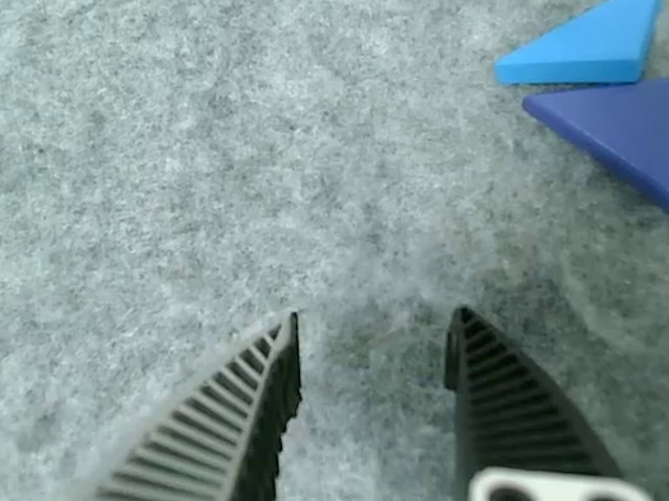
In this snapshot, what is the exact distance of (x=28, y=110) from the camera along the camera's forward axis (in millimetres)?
172

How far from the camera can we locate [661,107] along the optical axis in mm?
134

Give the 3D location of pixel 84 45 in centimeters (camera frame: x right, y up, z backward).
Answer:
(-7.3, 6.0, -17.1)

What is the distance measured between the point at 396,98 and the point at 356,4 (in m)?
0.03

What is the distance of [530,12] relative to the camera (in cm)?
15.1

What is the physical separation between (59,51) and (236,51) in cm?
5.4

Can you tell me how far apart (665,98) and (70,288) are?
16.3cm

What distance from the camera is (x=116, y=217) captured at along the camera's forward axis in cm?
16.6

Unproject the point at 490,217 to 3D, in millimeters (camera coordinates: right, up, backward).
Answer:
(41, 9, -151)

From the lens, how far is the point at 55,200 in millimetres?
169

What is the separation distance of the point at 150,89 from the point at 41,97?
0.03 m

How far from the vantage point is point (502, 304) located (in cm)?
14.9

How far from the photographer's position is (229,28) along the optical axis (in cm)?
16.4

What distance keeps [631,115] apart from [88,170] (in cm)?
14.5

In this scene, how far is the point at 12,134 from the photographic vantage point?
173 millimetres

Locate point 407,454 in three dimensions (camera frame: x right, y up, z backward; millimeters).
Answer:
(19, -52, -152)

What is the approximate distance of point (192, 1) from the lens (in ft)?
0.54

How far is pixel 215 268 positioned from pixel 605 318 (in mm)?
102
